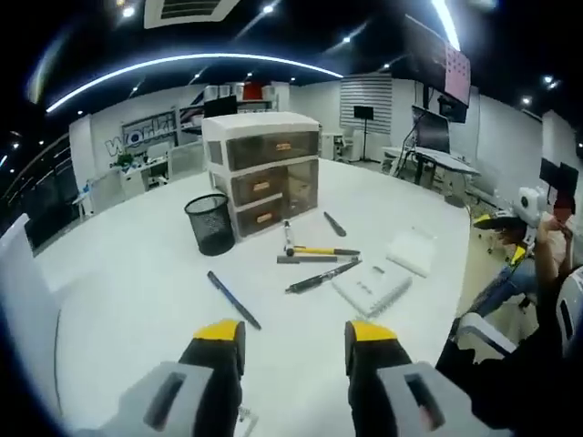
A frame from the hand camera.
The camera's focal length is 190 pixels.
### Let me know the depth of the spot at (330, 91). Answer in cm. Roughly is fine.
428 centimeters

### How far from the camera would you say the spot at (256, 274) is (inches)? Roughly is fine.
12 inches

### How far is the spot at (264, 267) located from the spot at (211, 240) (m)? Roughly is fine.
0.11 meters

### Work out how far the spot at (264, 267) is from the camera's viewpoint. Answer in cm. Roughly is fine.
32 centimeters

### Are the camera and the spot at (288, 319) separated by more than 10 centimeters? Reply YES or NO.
YES

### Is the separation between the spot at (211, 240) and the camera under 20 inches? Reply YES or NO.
YES

